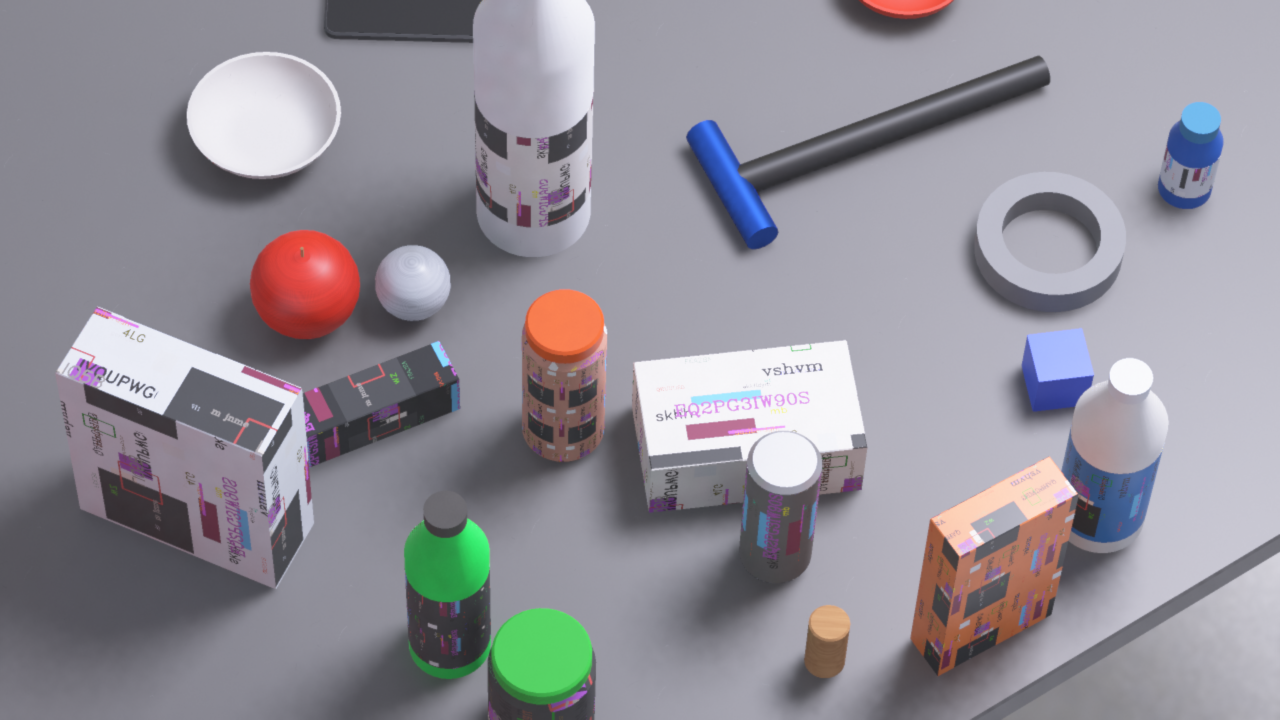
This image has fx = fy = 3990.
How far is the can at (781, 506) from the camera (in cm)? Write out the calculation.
Physical size ≈ 5.2 cm
Edge pixels: (743, 502), (816, 511)
Apparent size = sqrt((816 - 743)^2 + (511 - 502)^2) = 74 px
Distance from the camera = focal length * physical size / apparent size = 3990 * 5.2 / 74 = 280.4 cm
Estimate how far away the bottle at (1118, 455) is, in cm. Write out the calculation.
Physical size ≈ 6.6 cm
Edge pixels: (1067, 443), (1158, 466)
Apparent size = sqrt((1158 - 1067)^2 + (466 - 443)^2) = 94 px
Distance from the camera = focal length * physical size / apparent size = 3990 * 6.6 / 94 = 280.1 cm
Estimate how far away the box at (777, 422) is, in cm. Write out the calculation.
Physical size ≈ 16.4 cm
Edge pixels: (637, 437), (860, 414)
Apparent size = sqrt((860 - 637)^2 + (437 - 414)^2) = 224 px
Distance from the camera = focal length * physical size / apparent size = 3990 * 16.4 / 224 = 292.1 cm
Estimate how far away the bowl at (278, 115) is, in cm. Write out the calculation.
Physical size ≈ 11.8 cm
Edge pixels: (187, 115), (340, 115)
Apparent size = 340 - 187 = 153 px
Distance from the camera = focal length * physical size / apparent size = 3990 * 11.8 / 153 = 307.7 cm
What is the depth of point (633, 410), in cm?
297.1
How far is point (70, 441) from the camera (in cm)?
284.1
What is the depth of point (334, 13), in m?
3.165
